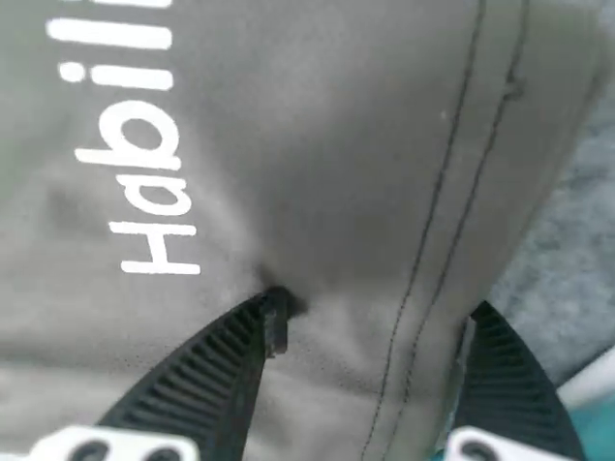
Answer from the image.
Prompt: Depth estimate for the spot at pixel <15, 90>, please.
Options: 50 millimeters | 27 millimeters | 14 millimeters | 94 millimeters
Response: 94 millimeters

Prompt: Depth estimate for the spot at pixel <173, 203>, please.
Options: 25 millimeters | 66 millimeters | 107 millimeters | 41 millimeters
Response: 107 millimeters

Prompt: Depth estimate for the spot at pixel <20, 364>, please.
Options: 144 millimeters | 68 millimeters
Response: 144 millimeters

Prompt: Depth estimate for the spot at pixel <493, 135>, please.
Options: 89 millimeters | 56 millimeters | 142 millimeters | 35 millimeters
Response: 89 millimeters

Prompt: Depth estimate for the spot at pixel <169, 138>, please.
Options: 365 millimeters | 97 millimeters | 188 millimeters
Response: 97 millimeters

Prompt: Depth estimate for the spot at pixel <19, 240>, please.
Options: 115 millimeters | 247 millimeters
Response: 115 millimeters

